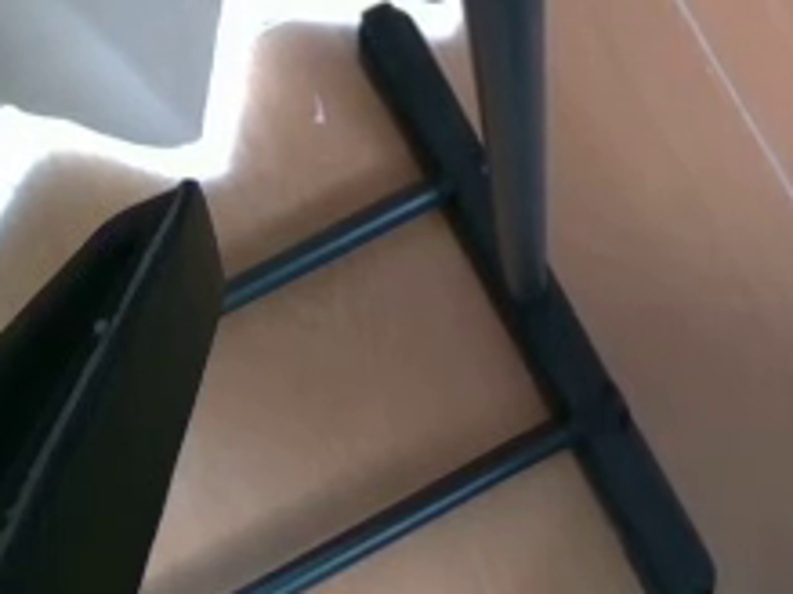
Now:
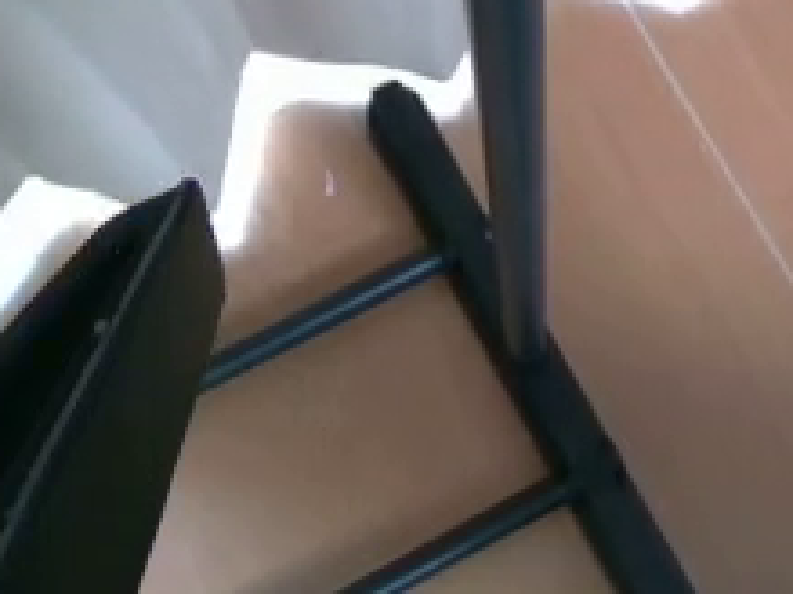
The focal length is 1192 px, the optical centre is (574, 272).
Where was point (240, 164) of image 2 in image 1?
[224, 91]
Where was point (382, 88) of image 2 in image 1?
[372, 10]
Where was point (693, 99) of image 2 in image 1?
[702, 21]
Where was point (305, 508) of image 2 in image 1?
[301, 451]
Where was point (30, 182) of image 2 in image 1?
[3, 112]
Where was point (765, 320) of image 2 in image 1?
[775, 255]
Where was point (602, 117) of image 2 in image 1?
[606, 40]
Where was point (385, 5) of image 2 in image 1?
out of view
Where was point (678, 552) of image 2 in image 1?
[684, 495]
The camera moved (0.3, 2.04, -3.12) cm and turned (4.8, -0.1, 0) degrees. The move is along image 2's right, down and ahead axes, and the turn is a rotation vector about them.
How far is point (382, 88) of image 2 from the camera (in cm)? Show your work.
Match in image 1: (372, 10)
Lens distortion: small
Corrected for the turn = (372, 10) rotated by (-4.8, 0.1, 0) degrees = (377, 113)
Disparity in y = 113 − 88 = 25 px
Pixels from centre = 113 − 272 = -159 px
Depth = (focal length × move down − pixels from centre × move ahead) / disparity = (1192 × 2.04 − (-159) × (-3.12)) / 25 = (2431.68 − 496.08) / 25 = 1935.6 / 25 = 77.4 cm
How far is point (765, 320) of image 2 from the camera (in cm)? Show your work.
Match in image 1: (775, 255)
Lens distortion: small
Corrected for the turn = (775, 255) rotated by (-4.8, 0.1, 0) degrees = (778, 355)
Disparity in y = 355 − 320 = 35 px
Pixels from centre = 355 − 272 = 83 px
Depth = (focal length × move down − pixels from centre × move ahead) / disparity = (1192 × 2.04 − 83 × (-3.12)) / 35 = (2431.68 − (-258.96)) / 35 = 2690.64 / 35 = 76.9 cm
